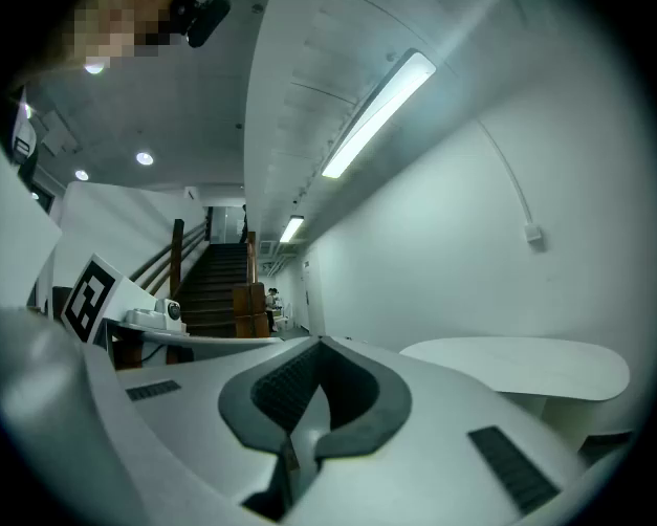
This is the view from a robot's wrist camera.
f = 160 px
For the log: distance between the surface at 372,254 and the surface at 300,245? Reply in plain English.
Approximately 2.54m.

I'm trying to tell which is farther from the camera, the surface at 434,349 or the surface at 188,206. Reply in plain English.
That would be the surface at 188,206.

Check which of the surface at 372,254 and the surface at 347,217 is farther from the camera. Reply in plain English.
The surface at 347,217 is further away.

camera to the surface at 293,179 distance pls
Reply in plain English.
Roughly 1.78m from the viewpoint.

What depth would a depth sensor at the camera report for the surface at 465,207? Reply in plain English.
I'd estimate 0.82m.

